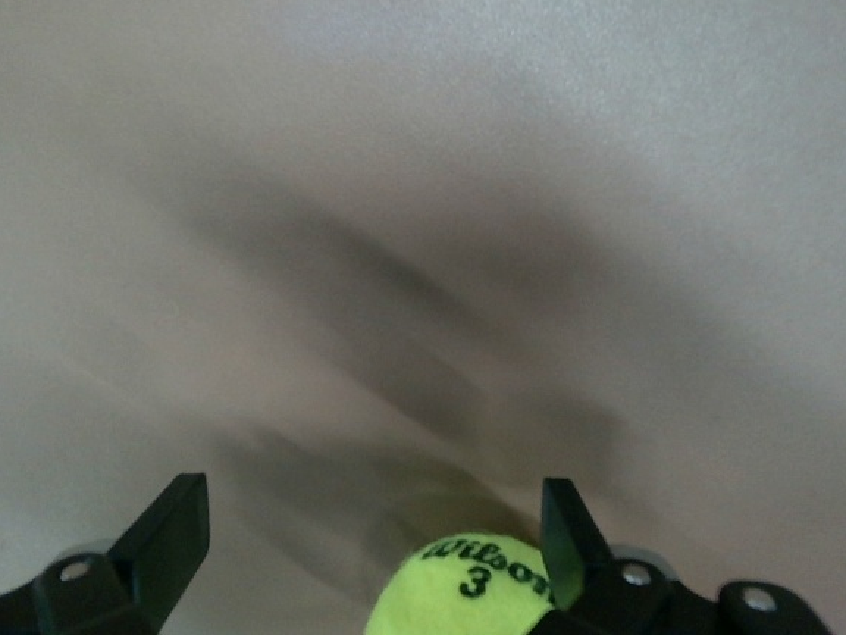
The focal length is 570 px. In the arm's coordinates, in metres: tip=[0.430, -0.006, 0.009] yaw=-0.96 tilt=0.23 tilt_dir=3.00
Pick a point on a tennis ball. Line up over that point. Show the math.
Tennis ball: pixel (461, 594)
Spot straight below the gripper: (388, 468)
Offset right in the image ≈ 0.025 m
Offset up in the image ≈ -0.015 m
Image right, in the arm's axes = (cos(yaw), sin(yaw)) = (cos(-0.96), sin(-0.96)) = (0.574, -0.819)
Image up, in the arm's axes = (-sin(yaw), cos(yaw)) = (0.819, 0.574)
Move = offset right × image right + offset up × image up = 0.025 × (0.574, -0.819) + (-0.015) × (0.819, 0.574) = (0.002, -0.029) m
New position = tip + move = (0.430, -0.006) + (0.002, -0.029) = (0.432, -0.035) m
Distance to move = √(0.002² + (-0.029)²) = 0.029 m
Already lined up (within 0.02 m)? 0.029 ≥ 0.02, so no
